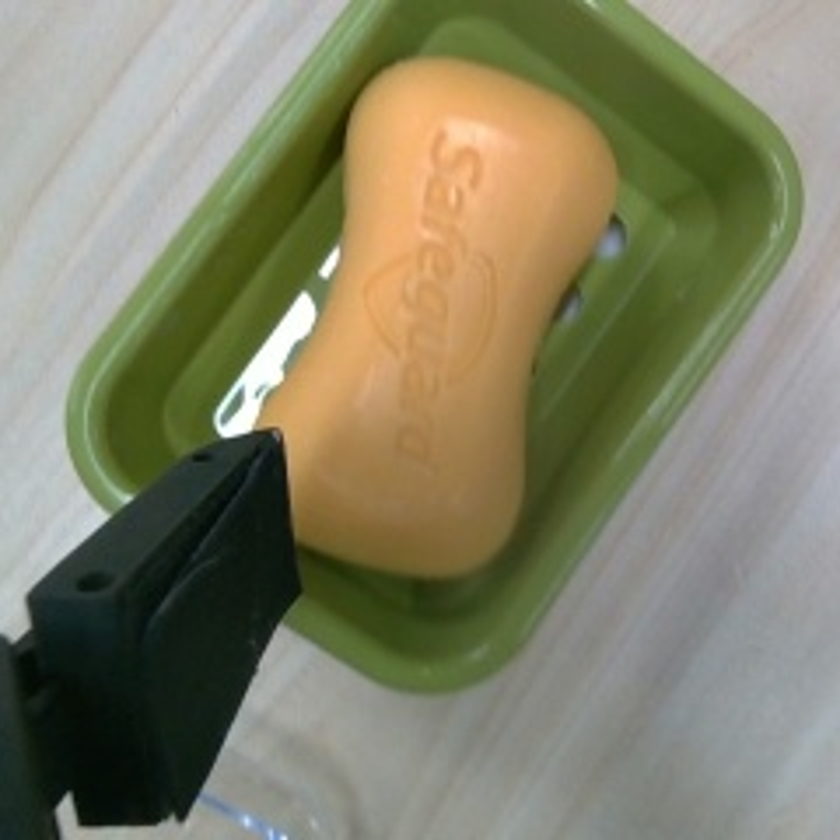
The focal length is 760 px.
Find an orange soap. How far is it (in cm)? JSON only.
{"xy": [477, 166], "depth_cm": 12.9}
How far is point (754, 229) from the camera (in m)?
0.15
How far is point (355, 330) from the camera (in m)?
0.13
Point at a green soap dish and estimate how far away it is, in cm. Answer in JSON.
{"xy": [190, 351], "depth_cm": 14.3}
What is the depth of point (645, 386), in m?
0.15
